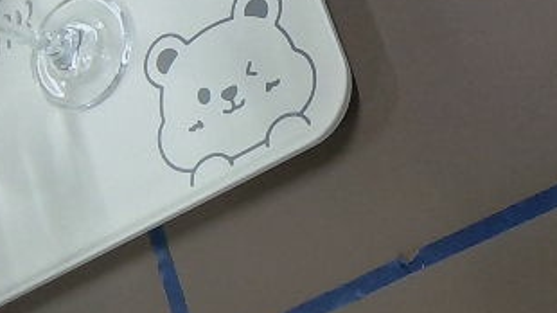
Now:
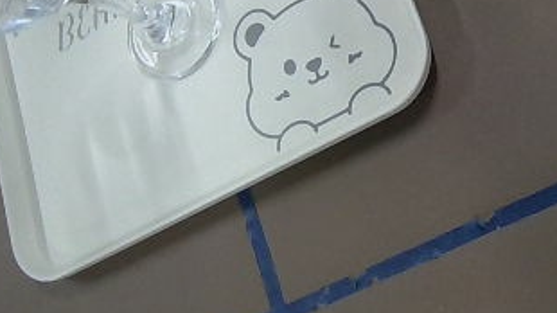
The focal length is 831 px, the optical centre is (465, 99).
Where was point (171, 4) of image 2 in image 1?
[78, 28]
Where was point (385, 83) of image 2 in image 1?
[304, 113]
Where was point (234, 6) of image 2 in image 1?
[145, 30]
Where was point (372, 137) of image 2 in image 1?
[291, 170]
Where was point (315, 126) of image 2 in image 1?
[230, 159]
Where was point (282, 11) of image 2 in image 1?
[196, 36]
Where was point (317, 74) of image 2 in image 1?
[232, 103]
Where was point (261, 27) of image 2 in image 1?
[174, 53]
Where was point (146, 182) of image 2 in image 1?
[51, 220]
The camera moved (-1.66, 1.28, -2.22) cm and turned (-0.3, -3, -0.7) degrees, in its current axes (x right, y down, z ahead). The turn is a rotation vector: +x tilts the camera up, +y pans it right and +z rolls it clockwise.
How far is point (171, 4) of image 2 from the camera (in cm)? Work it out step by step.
Same point in image 1: (78, 28)
Lens distortion: small
Without the rotation = (78, 28) rotated by (0.3, 3, 0.7) degrees = (130, 21)
Shift in x = 130 - 171 = -41 px
Pixels from centre = 130 - 465 = -335 px
Depth = (focal length * move right - pixels from centre * move ahead) / shift = (831 * (-1.66) - (-335) * (-2.22)) / (-41) = (-1379.46 - 743.7) / (-41) = -2123.16 / (-41) = 51.8 cm
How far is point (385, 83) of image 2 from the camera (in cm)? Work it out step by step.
Same point in image 1: (304, 113)
Lens distortion: small
Without the rotation = (304, 113) rotated by (0.3, 3, 0.7) degrees = (349, 107)
Shift in x = 349 - 385 = -36 px
Pixels from centre = 349 - 465 = -116 px
Depth = (focal length * move right - pixels from centre * move ahead) / shift = (831 * (-1.66) - (-116) * (-2.22)) / (-36) = (-1379.46 - 257.52) / (-36) = -1636.98 / (-36) = 45.5 cm
